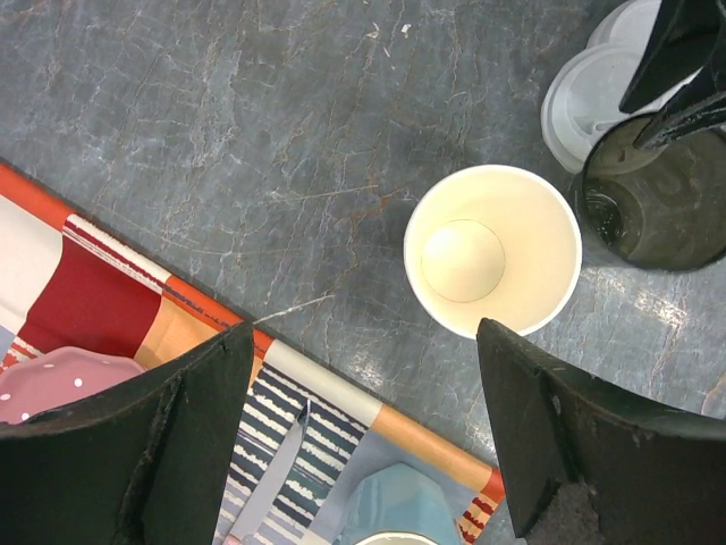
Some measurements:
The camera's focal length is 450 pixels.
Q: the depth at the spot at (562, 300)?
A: The spot at (562, 300) sits about 0.220 m away.
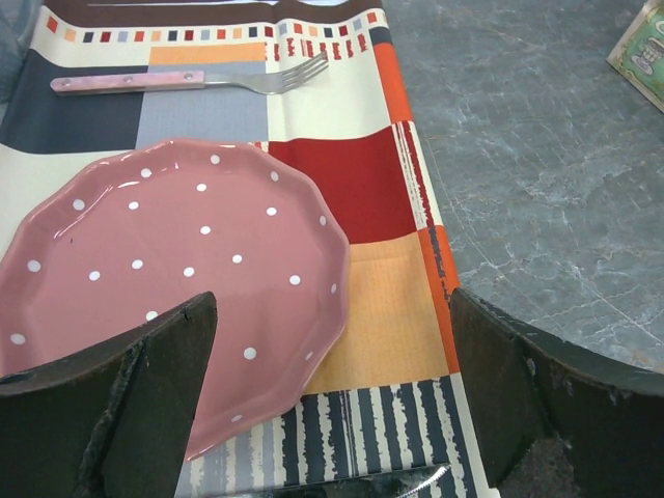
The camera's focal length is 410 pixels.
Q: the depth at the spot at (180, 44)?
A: The spot at (180, 44) sits about 0.351 m away.
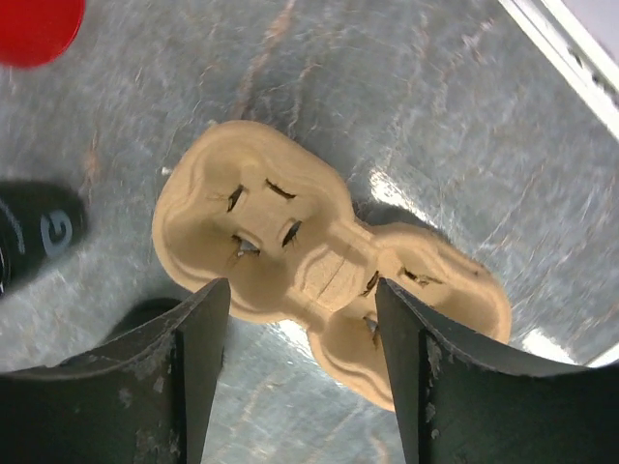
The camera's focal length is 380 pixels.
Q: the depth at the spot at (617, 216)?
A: The spot at (617, 216) sits about 0.260 m away.
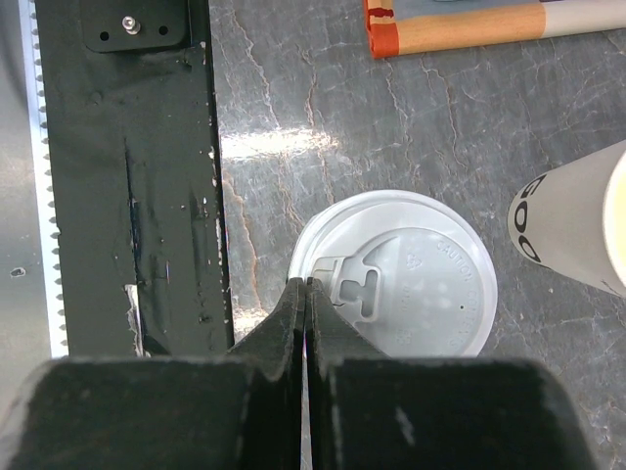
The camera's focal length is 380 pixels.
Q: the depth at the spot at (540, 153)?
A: The spot at (540, 153) sits about 0.255 m away.
